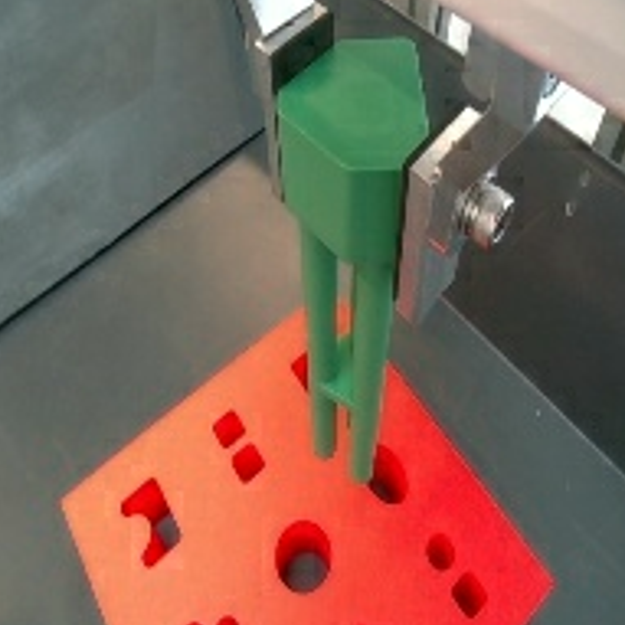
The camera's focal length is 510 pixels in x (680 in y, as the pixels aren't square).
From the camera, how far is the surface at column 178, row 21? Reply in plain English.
The camera's distance to the surface at column 178, row 21 comes out to 53cm.
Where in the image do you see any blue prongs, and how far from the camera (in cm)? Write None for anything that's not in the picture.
None
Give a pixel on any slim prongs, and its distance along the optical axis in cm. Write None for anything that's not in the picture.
column 338, row 391, 20cm
